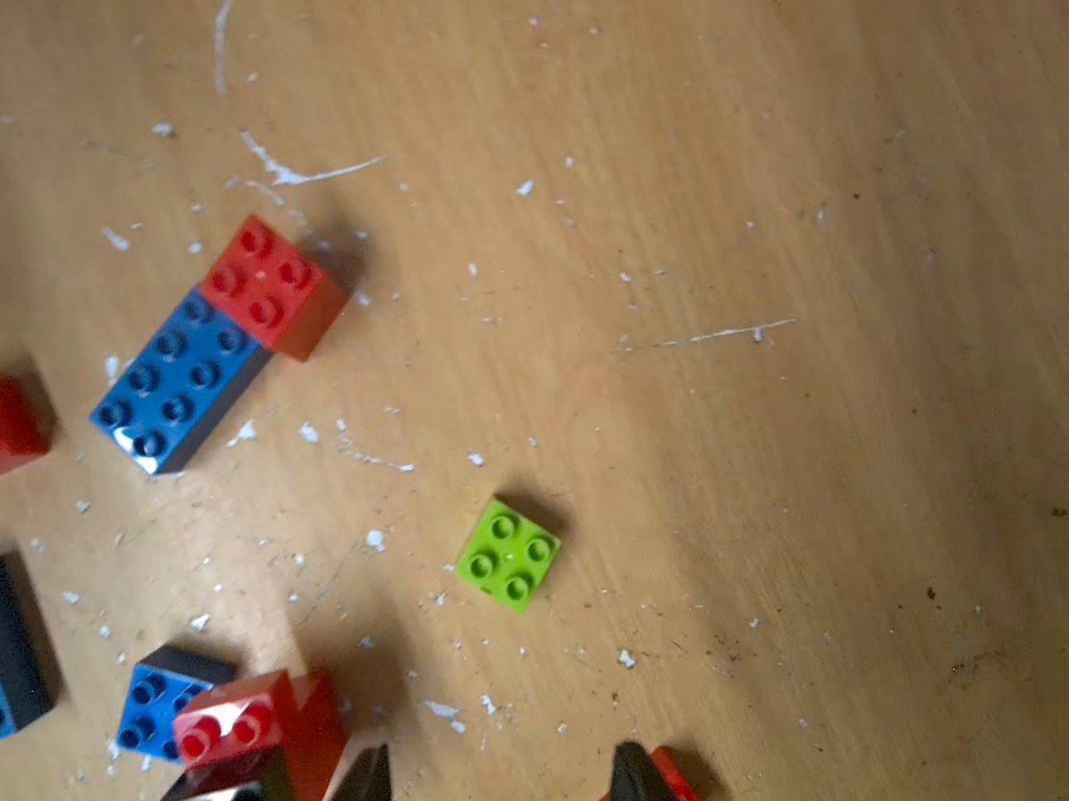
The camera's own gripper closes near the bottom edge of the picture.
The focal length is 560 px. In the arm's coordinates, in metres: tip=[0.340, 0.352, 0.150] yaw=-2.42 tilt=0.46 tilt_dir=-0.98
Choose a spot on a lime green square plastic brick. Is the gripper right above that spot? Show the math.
Lime green square plastic brick: at (511, 552)
Where the gripper would land: (467, 586)
Error right in the picture ≈ 0.016 m
Error up in the picture ≈ 0.017 m
Picture right, in the arm's axes = (cos(yaw), sin(yaw)) = (cos(-2.42), sin(-2.42)) = (-0.751, -0.661)
Picture up, in the arm's axes = (-sin(yaw), cos(yaw)) = (0.661, -0.751)
Move = error right × picture right + error up × picture up = 0.016 × (-0.751, -0.661) + 0.017 × (0.661, -0.751) = (-0.001, -0.023) m
Goal = tip + move = (0.340, 0.352) + (-0.001, -0.023) = (0.339, 0.329) m
Distance to move = √((-0.001)² + (-0.023)²) = 0.023 m
Lined up (within 0.02 m)? 0.023 ≥ 0.02, so no
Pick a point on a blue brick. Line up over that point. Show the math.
Blue brick: at (196, 365)
Where the gripper would land: (467, 586)
Error right in the picture ≈ -0.099 m
Error up in the picture ≈ 0.081 m
Picture right, in the arm's axes = (cos(yaw), sin(yaw)) = (cos(-2.42), sin(-2.42)) = (-0.751, -0.661)
Picture up, in the arm's axes = (-sin(yaw), cos(yaw)) = (0.661, -0.751)
Move = error right × picture right + error up × picture up = -0.099 × (-0.751, -0.661) + 0.081 × (0.661, -0.751) = (0.128, 0.005) m
Goal = tip + move = (0.340, 0.352) + (0.128, 0.005) = (0.468, 0.357) m
Distance to move = √(0.128² + 0.005²) = 0.128 m
Lined up before moving (within 0.02 m)? 0.128 ≥ 0.02, so no
